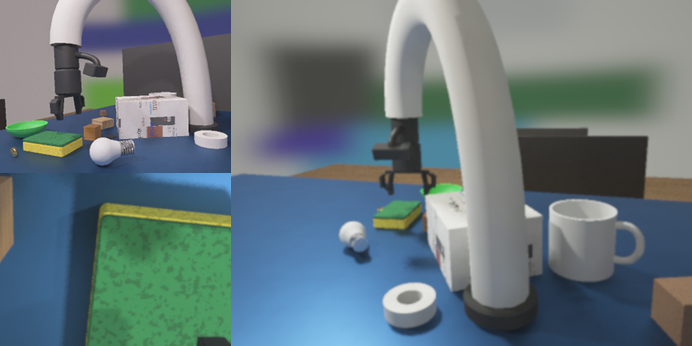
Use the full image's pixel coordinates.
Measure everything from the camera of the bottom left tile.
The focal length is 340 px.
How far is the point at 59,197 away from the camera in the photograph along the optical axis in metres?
0.150

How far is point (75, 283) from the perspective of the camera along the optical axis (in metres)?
0.167

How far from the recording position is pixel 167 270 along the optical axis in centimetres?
13.8

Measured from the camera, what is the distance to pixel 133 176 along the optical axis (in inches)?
5.83

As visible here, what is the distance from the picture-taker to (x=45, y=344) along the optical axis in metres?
0.180
